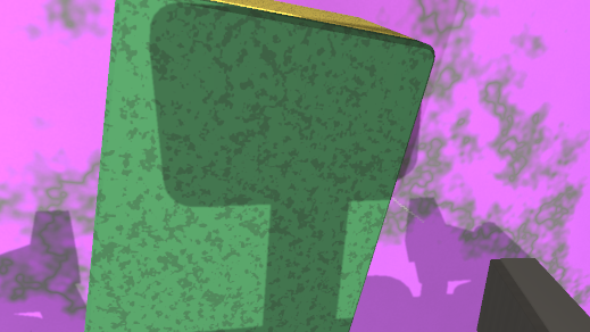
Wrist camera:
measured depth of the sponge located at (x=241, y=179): 111 millimeters
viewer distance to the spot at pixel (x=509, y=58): 164 millimeters
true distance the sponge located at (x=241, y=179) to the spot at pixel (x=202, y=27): 32 millimeters
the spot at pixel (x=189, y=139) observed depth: 104 millimeters
